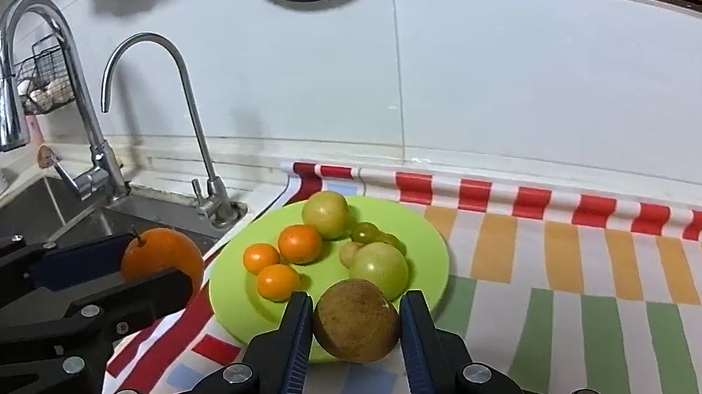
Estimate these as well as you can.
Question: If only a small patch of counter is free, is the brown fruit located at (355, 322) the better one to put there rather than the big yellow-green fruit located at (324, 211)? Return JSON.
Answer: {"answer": "yes"}

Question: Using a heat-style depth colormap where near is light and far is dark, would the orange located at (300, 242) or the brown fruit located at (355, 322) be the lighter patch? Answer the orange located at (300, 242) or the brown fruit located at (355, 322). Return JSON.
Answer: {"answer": "the brown fruit"}

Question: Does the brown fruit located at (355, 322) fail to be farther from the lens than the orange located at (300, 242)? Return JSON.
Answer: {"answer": "yes"}

